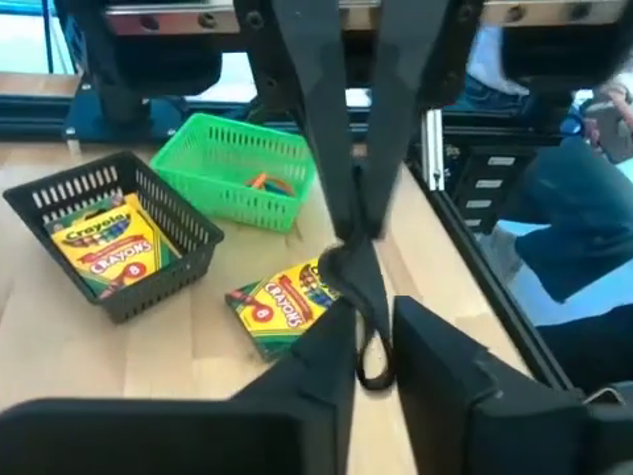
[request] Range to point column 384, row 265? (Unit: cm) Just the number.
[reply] 43.6
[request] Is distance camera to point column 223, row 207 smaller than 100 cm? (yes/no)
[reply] Yes
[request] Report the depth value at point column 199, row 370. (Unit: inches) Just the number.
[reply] 12.9
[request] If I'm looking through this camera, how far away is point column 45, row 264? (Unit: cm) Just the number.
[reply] 38.1
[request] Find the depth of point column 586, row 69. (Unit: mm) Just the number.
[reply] 152
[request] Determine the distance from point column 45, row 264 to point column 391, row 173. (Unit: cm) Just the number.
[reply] 37.8
